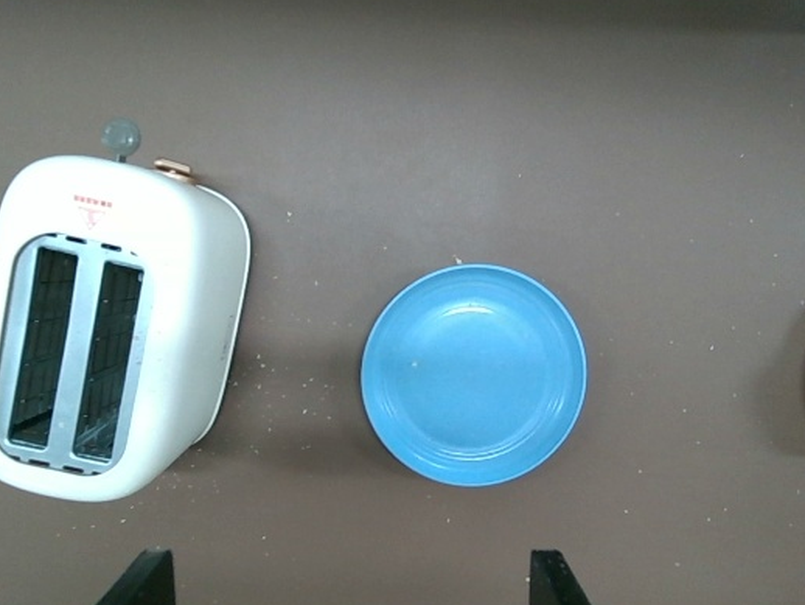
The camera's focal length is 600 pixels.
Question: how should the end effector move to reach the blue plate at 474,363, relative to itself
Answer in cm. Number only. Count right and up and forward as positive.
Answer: (8.4, 0.4, 38.1)

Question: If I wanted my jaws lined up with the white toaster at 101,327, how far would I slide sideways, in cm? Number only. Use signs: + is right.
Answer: -17.8

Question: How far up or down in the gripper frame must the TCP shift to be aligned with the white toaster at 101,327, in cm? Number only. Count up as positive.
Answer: 4.7

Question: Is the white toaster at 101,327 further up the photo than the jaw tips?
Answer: yes

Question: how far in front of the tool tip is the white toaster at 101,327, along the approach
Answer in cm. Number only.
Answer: 22.8

